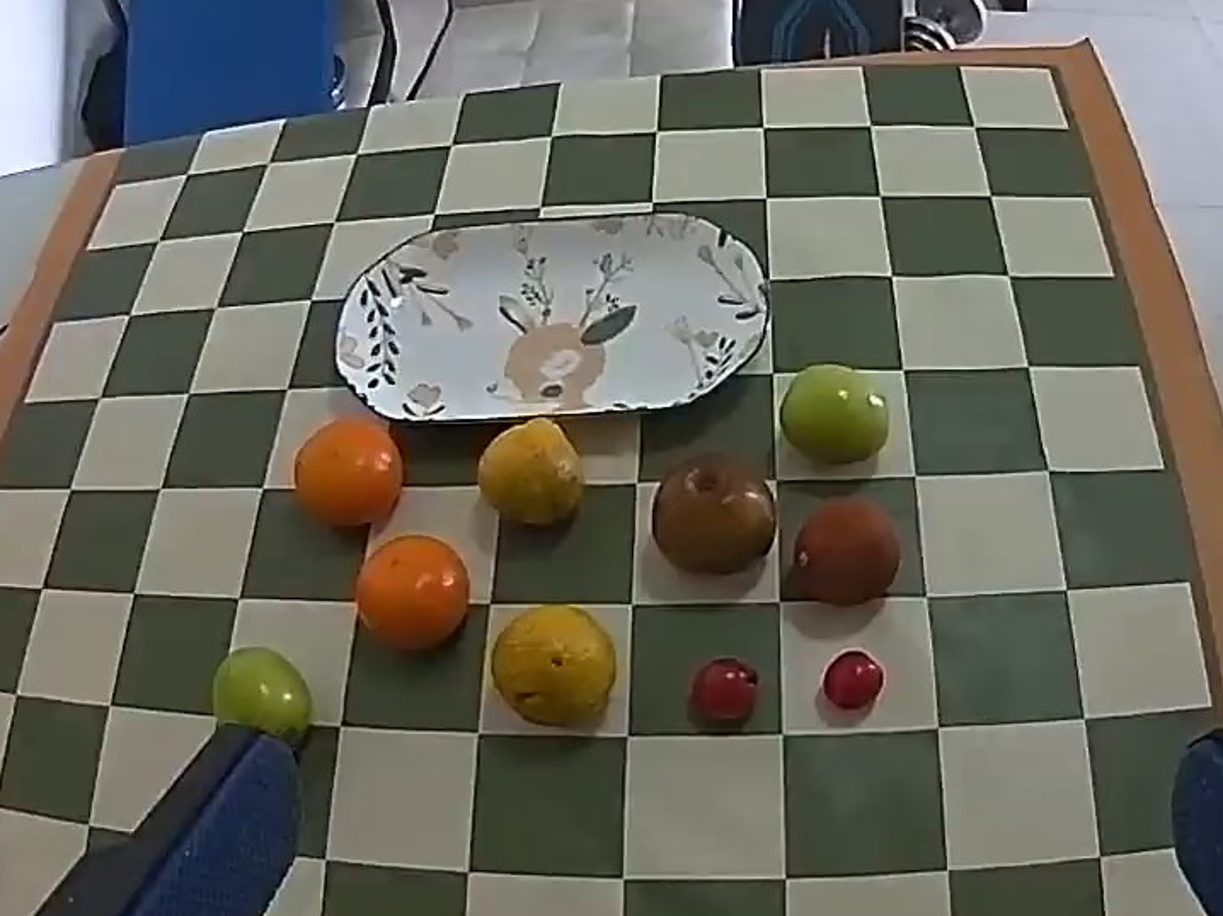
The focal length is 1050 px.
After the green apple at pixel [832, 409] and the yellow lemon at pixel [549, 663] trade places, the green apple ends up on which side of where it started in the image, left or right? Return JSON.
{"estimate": "left"}
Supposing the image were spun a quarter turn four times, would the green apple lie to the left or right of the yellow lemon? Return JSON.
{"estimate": "right"}
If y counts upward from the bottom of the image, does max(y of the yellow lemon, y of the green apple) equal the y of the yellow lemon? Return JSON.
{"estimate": "no"}
